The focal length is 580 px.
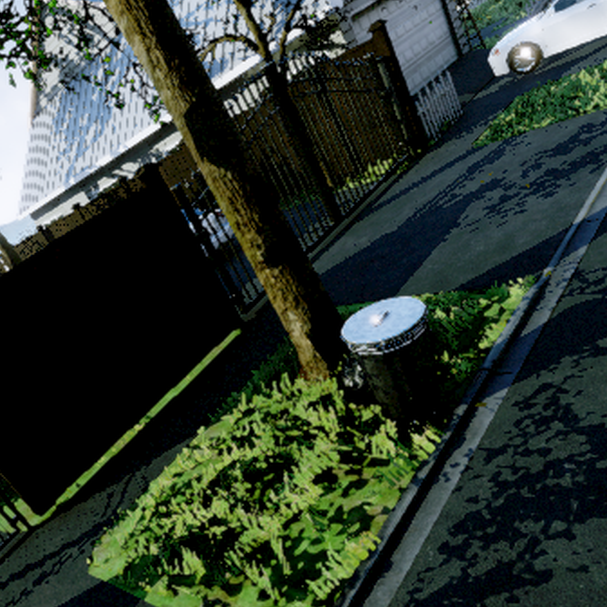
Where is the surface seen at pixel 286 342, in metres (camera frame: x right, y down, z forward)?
(-0.24, 0.51, 7.15)

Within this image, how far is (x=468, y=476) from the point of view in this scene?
4.20m

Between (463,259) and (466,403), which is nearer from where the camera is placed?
(466,403)

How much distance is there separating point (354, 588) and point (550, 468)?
1.50 meters

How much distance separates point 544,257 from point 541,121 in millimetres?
5289

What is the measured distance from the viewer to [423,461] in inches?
175

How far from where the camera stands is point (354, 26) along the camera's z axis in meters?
15.6

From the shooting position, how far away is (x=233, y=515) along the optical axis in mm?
4733

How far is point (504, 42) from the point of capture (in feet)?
49.9

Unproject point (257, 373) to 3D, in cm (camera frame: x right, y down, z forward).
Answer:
(-57, 85, 682)

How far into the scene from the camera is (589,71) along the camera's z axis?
12.1 m

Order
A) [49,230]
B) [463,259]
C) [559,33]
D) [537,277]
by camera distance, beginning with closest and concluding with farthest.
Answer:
[537,277]
[463,259]
[559,33]
[49,230]

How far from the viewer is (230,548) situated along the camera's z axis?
4.39m

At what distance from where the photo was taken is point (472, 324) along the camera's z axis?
20.0ft

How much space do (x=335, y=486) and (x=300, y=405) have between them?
1.40 metres

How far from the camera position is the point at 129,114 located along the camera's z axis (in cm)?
2015

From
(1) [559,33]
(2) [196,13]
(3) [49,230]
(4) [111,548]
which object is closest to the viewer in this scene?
(4) [111,548]

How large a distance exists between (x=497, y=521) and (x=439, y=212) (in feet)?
20.7

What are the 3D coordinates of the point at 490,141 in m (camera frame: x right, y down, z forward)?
(3.24, -2.77, 11.57)

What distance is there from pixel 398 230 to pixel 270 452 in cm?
511

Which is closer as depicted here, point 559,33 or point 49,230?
point 559,33

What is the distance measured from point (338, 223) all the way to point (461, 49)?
10971mm

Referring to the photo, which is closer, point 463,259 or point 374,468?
point 374,468
